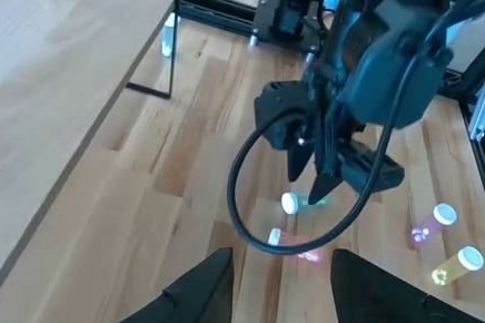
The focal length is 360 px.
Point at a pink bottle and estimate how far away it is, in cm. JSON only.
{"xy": [443, 217], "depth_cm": 43.4}
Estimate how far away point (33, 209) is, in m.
0.230
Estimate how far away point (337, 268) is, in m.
0.099
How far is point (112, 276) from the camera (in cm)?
36.5
